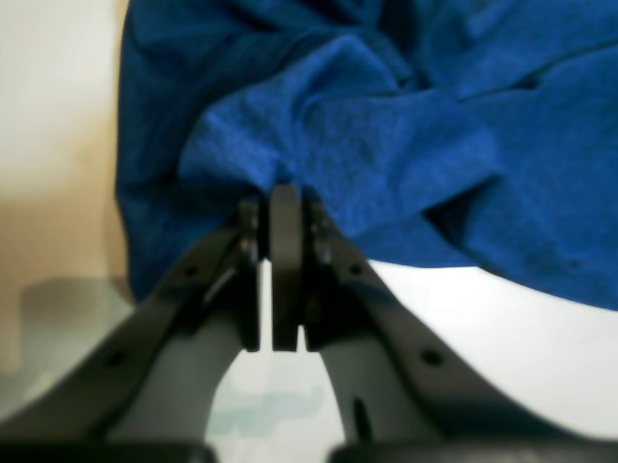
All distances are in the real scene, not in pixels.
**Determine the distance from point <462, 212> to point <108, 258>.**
166 mm

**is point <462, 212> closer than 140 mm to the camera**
nope

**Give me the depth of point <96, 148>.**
176 mm

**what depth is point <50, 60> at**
174 mm

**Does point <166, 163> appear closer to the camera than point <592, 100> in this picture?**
yep

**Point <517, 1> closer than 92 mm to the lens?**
nope

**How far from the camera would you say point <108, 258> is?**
178 mm

